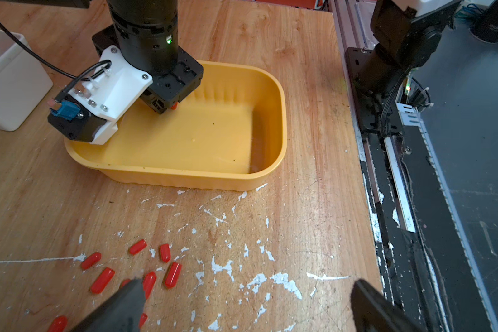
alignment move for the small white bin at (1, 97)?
left: 30.7cm; up: 4.5cm
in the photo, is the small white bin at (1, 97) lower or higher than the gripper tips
higher
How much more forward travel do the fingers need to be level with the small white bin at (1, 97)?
approximately 21.1cm
